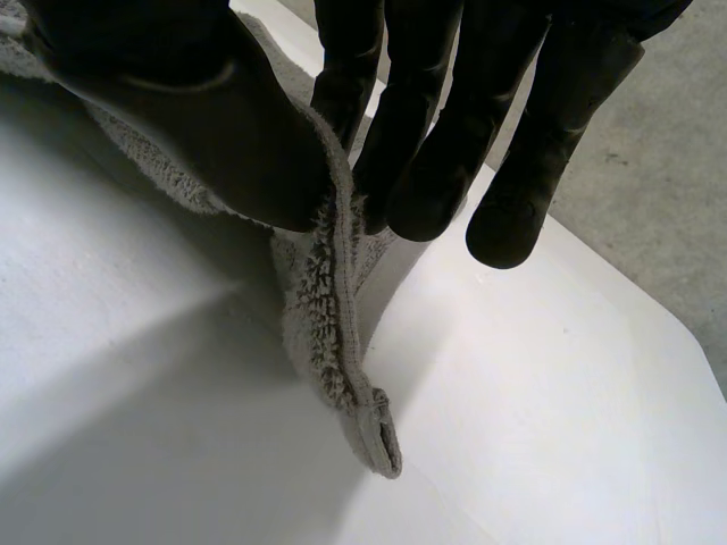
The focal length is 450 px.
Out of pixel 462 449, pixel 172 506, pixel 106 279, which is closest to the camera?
pixel 172 506

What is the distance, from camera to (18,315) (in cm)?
12.5

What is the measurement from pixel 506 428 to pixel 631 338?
0.908 feet

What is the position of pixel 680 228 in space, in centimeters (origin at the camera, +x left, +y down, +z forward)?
(-41.3, -5.1, 57.0)

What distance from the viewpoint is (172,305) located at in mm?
153

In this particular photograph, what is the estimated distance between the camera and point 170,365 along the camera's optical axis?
0.455ft

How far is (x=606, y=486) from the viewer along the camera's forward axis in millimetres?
224

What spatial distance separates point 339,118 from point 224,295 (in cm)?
7.8

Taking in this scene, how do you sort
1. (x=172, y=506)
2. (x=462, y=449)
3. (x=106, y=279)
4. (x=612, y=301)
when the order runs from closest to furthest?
(x=172, y=506)
(x=106, y=279)
(x=462, y=449)
(x=612, y=301)

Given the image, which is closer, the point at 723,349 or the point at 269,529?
the point at 269,529

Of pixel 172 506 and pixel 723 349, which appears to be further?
pixel 723 349

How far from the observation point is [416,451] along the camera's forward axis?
0.171 metres

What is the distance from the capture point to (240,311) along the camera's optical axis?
0.167 meters

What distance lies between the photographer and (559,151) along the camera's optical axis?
0.372 ft

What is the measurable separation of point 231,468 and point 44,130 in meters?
0.156

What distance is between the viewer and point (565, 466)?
0.711 ft

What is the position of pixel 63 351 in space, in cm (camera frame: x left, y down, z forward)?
(8.3, 2.3, 12.5)

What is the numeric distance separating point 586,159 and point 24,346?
637 millimetres

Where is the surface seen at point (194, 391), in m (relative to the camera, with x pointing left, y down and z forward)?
(0.051, 0.038, 0.137)

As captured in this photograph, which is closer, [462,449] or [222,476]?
[222,476]

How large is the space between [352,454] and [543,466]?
10.8cm

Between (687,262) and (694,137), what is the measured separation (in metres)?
0.158

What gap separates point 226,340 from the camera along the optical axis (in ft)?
0.510
